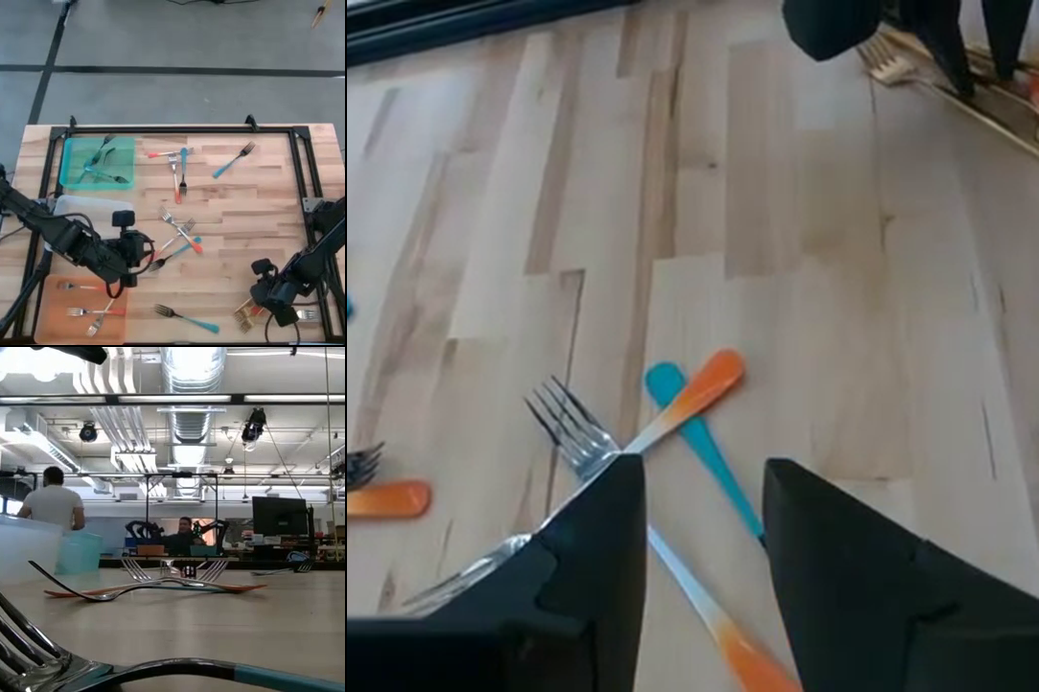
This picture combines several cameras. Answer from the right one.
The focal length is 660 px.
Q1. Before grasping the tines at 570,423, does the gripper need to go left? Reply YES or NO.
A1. YES

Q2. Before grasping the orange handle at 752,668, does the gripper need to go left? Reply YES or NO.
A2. NO

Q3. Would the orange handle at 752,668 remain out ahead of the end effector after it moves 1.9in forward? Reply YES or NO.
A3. YES

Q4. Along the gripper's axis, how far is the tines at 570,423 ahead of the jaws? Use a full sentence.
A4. Only counting the approach direction, the tines at 570,423 is forward of the fingertip plane by 9.0in.

